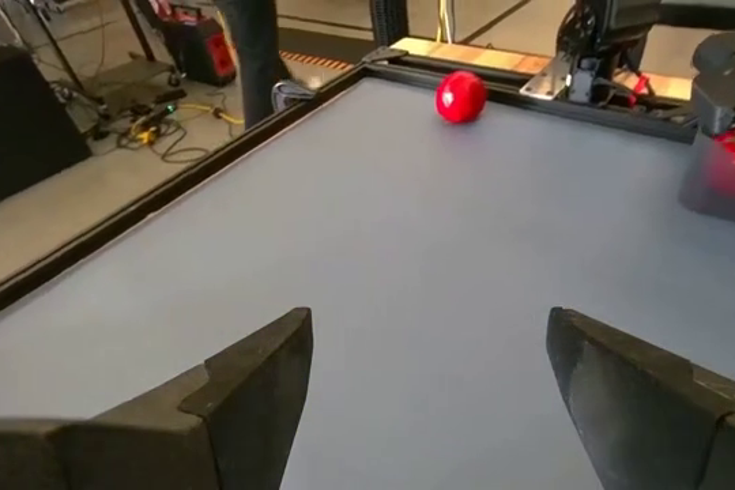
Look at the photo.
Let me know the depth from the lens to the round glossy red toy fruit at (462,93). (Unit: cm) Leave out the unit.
59.3
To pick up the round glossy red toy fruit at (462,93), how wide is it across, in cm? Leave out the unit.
6.9
